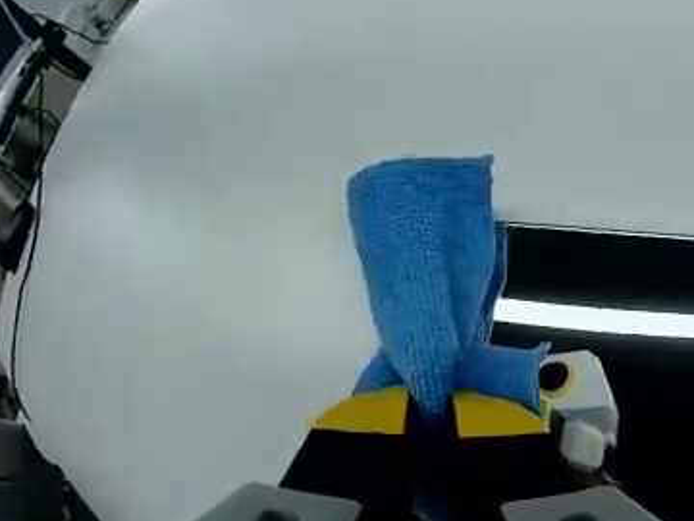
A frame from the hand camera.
- In three-dimensional space, how far apart are the spot at (172, 22) and the spot at (108, 103) (millimeters)?
= 118
- In three-dimensional space, how far apart are the spot at (486, 209) and the spot at (471, 234) (millimeters)?
= 10
- In three-dimensional space, how far apart are the spot at (224, 143) and the spot at (382, 419) (millimeters)?
= 198
